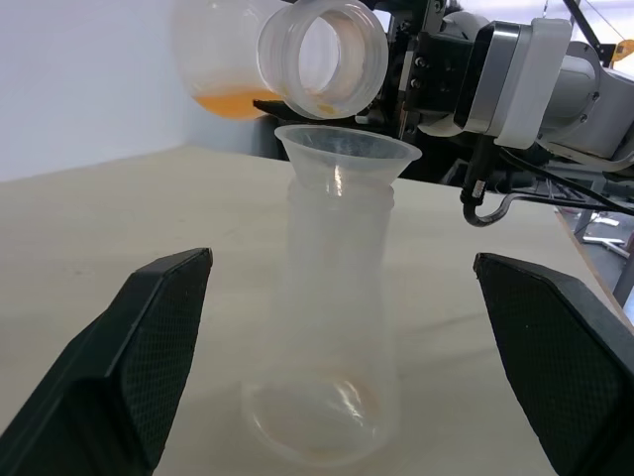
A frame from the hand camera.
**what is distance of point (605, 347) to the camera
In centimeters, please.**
6.0

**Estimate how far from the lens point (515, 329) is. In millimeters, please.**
82

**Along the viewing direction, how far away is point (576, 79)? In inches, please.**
8.0

